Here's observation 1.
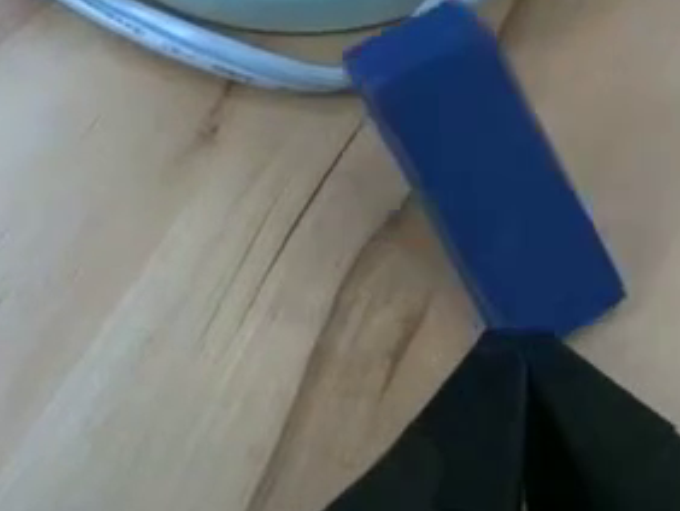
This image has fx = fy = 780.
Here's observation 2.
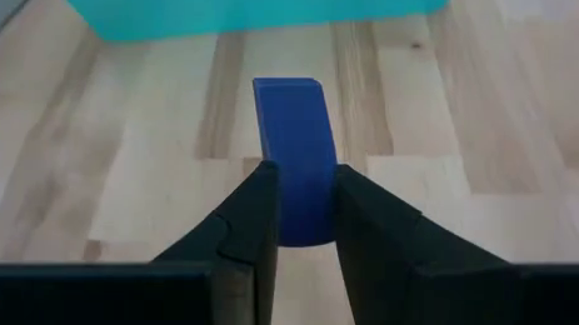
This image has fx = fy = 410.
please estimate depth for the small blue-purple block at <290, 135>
0.112 meters

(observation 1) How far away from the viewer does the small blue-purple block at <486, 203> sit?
0.110 meters

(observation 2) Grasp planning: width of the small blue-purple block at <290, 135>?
0.017 meters

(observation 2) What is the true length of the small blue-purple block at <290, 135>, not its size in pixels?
0.049 meters

